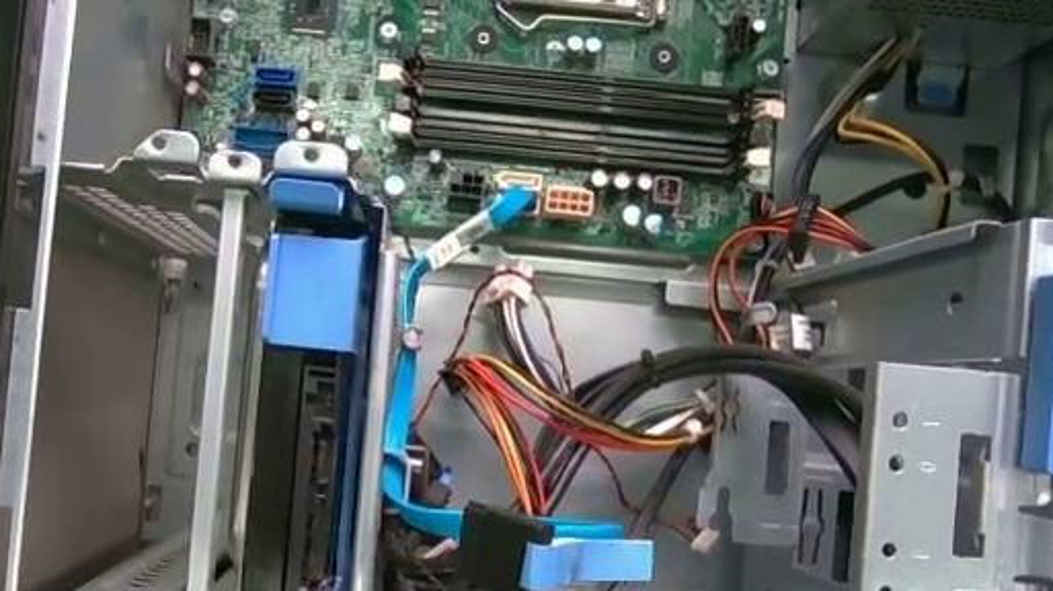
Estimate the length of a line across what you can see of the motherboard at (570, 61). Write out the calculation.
Actual size ≈ 24.7 cm
Edge pixels: (183, 61), (781, 61)
Size in pixels = 781 − 183 = 598 px
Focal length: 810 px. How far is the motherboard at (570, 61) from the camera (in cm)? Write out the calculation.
Distance from the camera = focal length × actual size / size in pixels = 810 × 24.7 / 598 = 33.5 cm
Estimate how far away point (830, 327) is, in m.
0.281
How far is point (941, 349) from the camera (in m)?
0.218
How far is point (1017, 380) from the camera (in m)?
0.189
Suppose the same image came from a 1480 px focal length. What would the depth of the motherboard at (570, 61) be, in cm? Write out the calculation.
Distance from the camera = focal length × actual size / size in pixels = 1480 × 24.7 / 598 = 61.1 cm
